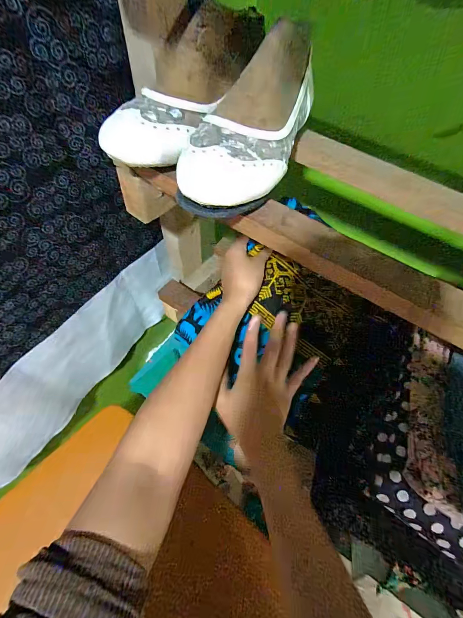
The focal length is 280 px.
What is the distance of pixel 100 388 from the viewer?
0.69m

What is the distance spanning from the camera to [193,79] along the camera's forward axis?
24.9cm

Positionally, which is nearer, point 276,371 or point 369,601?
point 276,371

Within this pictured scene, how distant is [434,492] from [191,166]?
1.075 feet

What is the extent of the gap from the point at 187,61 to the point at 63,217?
236 mm

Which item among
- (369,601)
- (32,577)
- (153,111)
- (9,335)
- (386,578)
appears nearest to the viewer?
(32,577)

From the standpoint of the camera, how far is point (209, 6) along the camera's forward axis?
0.809 ft

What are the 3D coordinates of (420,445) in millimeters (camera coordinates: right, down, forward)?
(174, 126, 262)

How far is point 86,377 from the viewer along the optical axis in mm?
582

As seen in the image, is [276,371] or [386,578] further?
[386,578]

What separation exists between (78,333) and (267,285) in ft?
1.12

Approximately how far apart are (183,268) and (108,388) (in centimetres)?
38.3

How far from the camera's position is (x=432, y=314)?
21.4 cm

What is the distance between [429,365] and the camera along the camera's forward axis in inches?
11.84

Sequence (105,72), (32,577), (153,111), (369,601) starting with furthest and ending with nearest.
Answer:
(369,601) → (105,72) → (153,111) → (32,577)

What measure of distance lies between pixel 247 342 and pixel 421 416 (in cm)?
19.2

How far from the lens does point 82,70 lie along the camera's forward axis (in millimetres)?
293

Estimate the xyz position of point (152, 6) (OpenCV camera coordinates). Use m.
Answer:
(-0.071, -0.269, 0.253)

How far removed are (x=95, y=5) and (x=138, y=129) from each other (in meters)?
0.17

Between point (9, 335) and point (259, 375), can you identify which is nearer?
point (259, 375)

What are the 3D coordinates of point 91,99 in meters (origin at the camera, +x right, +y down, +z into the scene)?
(-0.156, -0.233, 0.315)

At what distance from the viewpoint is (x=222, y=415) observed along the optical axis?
1.111 ft

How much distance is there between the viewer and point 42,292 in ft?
1.29
